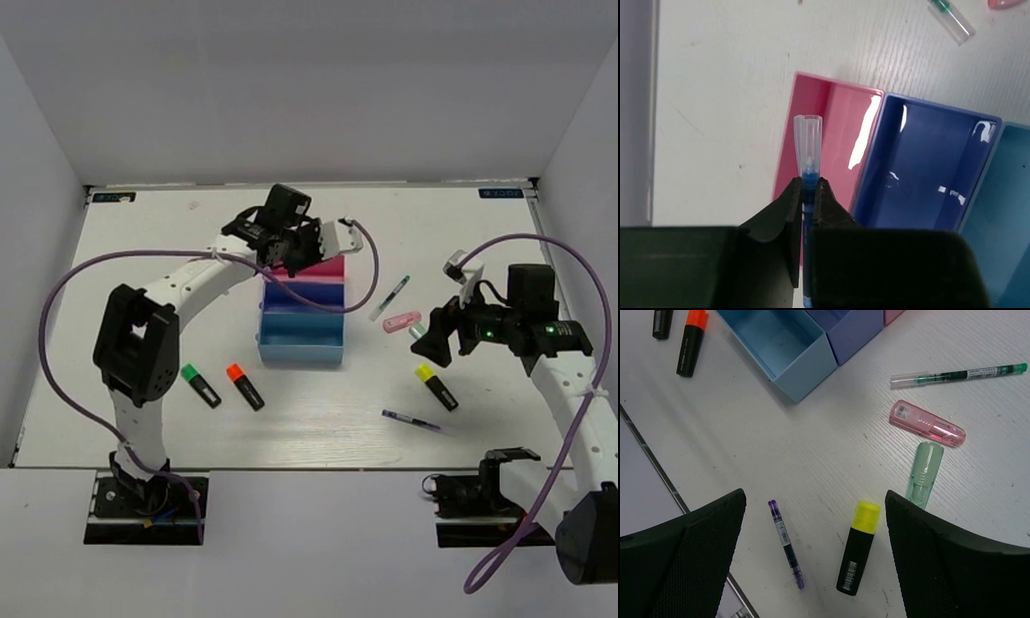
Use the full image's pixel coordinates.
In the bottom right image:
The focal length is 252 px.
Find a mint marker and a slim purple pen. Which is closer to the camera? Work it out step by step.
Mint marker: at (924, 472), depth ~ 27.0 cm
Slim purple pen: at (785, 543), depth ~ 30.7 cm
Comparison: 27.0 < 30.7
Closer to the camera: mint marker
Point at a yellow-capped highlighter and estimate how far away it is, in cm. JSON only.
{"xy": [858, 548], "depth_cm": 27.9}
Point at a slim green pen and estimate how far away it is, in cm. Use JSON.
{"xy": [959, 374], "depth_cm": 28.0}
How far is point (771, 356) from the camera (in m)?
0.342
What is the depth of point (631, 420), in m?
0.395
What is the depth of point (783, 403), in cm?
33.4
